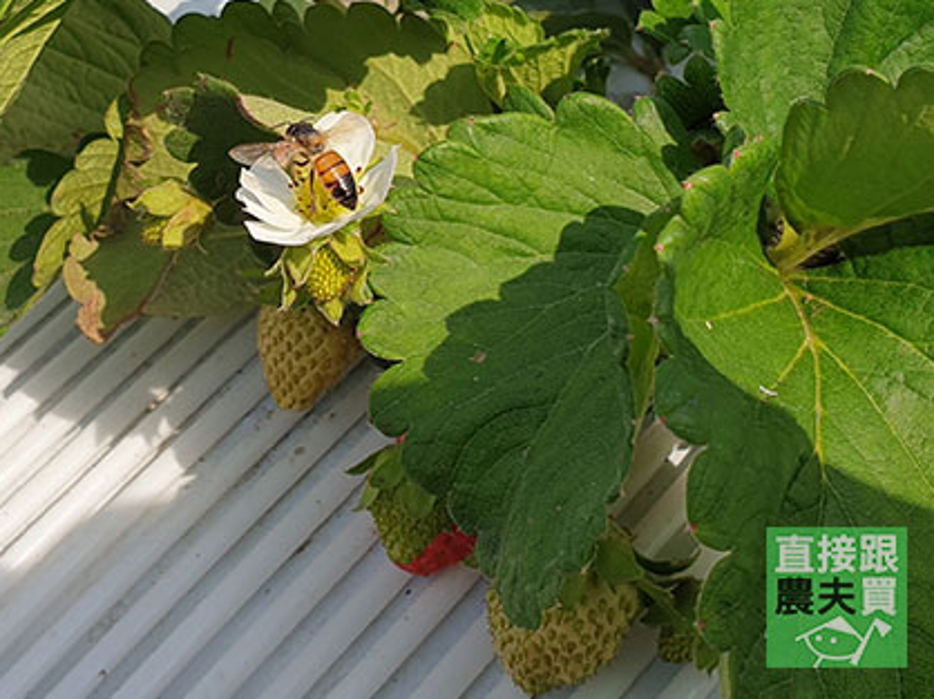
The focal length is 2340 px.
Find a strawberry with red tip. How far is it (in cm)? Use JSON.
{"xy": [410, 516], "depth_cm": 35.2}
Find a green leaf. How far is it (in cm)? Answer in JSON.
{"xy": [517, 331], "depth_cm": 31.7}
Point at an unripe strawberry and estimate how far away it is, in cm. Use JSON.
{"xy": [564, 637], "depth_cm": 33.6}
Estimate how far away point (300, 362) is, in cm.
38.1
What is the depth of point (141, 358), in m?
0.408
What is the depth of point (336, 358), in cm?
38.3
